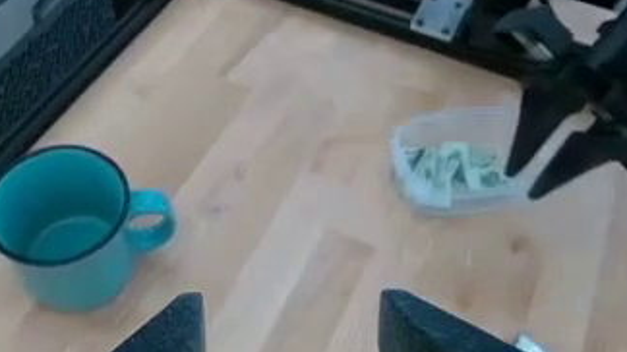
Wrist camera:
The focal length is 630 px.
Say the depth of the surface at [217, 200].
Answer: Its depth is about 0.596 metres.
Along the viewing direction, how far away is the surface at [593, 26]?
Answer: 0.823 metres.
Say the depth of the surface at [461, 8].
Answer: Roughly 0.782 metres from the viewpoint.
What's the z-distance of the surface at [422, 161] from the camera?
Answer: It's 0.636 metres away.
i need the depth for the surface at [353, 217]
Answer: Close to 0.605 metres.
